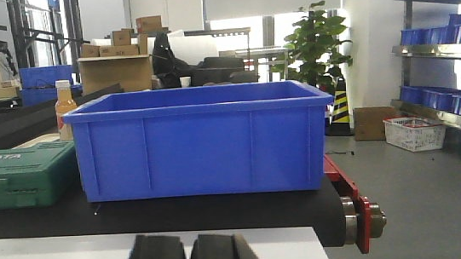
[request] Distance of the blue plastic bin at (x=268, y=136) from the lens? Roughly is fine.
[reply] 75 centimetres.
